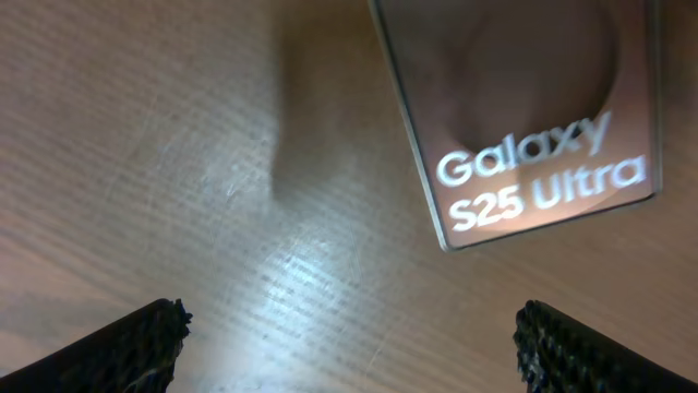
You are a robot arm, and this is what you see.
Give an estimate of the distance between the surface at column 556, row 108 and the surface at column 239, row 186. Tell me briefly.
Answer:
0.116 metres or so.
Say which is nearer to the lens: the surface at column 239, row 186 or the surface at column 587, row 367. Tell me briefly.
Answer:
The surface at column 587, row 367, it seems.
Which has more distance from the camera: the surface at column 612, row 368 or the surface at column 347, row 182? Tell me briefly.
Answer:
The surface at column 347, row 182, by depth.
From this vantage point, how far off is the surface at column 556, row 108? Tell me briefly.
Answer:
0.115 metres.
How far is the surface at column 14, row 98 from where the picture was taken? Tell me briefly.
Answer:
The depth is 0.128 metres.
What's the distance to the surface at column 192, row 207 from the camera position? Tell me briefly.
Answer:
I'd say 0.142 metres.
